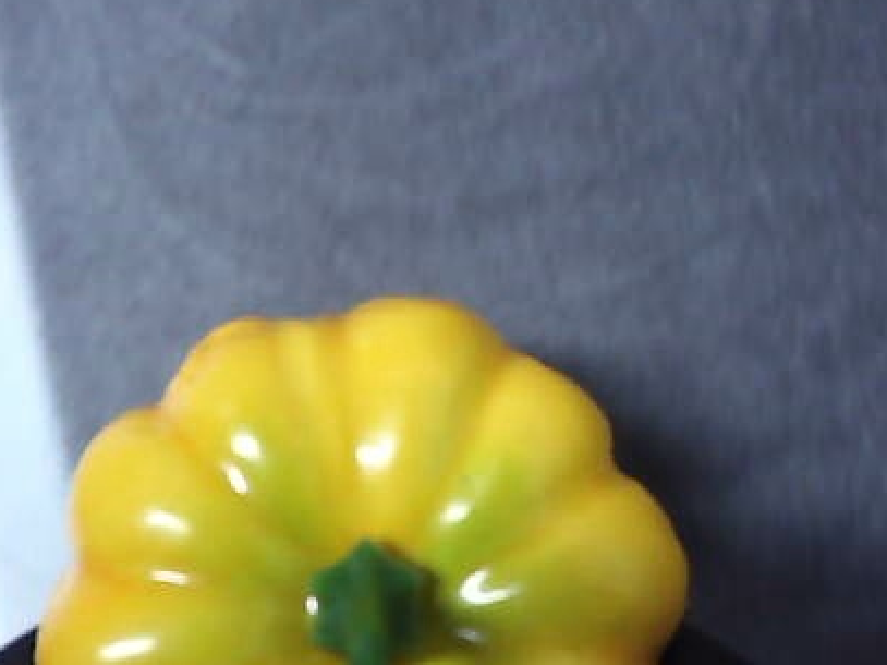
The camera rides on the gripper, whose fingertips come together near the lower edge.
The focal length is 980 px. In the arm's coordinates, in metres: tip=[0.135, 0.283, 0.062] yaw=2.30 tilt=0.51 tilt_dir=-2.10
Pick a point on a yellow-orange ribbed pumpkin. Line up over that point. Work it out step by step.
Yellow-orange ribbed pumpkin: at (358, 622)
Spot straight below the gripper: (360, 655)
Error right in the image ≈ 0.003 m
Error up in the image ≈ 0.007 m
Image right, in the arm's axes = (cos(yaw), sin(yaw)) = (cos(2.30), sin(2.30)) = (-0.666, 0.746)
Image up, in the arm's axes = (-sin(yaw), cos(yaw)) = (-0.746, -0.666)
Move = error right · image right + error up · image up = 0.003 · (-0.666, 0.746) + 0.007 · (-0.746, -0.666) = (-0.007, -0.002) m
New position = tip + move = (0.135, 0.283) + (-0.007, -0.002) = (0.128, 0.281) m
Length of the move = √((-0.007)² + (-0.002)²) = 0.007 m
Already lined up (within 0.02 m)? 0.007 < 0.02, so yes
